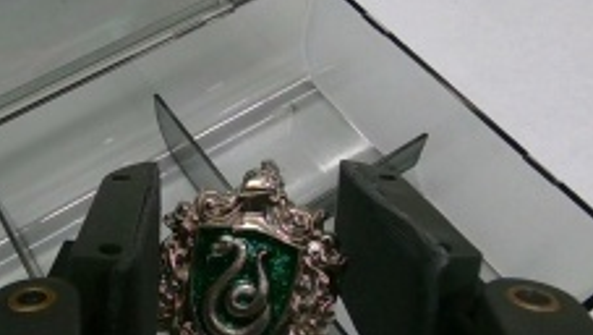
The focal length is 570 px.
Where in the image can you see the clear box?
(489, 137)

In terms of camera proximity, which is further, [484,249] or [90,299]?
[484,249]

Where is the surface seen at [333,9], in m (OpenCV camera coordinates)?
(0.011, -0.050, 0.188)

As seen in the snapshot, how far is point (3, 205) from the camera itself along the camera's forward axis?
7.06 inches

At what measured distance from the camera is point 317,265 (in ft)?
0.304

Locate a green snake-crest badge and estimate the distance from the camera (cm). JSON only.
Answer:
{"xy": [249, 276], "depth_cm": 8.8}

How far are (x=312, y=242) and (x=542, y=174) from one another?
0.083 meters

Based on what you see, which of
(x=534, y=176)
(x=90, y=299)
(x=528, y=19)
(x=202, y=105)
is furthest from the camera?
(x=528, y=19)

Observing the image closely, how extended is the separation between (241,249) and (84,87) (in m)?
0.145

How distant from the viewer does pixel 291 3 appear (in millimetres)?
199

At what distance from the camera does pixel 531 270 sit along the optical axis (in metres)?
0.174

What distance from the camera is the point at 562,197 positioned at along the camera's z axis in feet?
0.492

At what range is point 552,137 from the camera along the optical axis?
21.8 cm

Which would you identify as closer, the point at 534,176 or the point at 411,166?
the point at 534,176

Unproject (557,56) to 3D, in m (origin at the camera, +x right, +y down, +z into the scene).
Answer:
(0.099, -0.042, 0.240)

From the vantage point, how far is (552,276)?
168 millimetres

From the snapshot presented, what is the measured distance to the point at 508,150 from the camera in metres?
0.158

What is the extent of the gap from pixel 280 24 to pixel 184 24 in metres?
0.046
